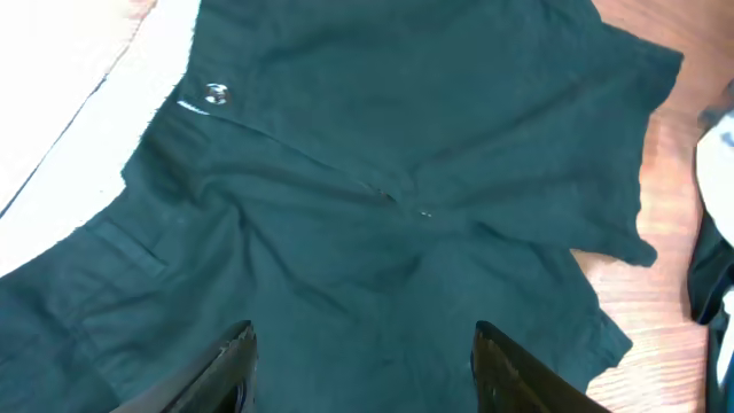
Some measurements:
The left/right displacement of the black fabric near column 358, row 211 relative to the tool tip is 0.7cm left.
The black fabric near column 358, row 211 lies ahead of the gripper tips, along the gripper axis, by 19.1cm.
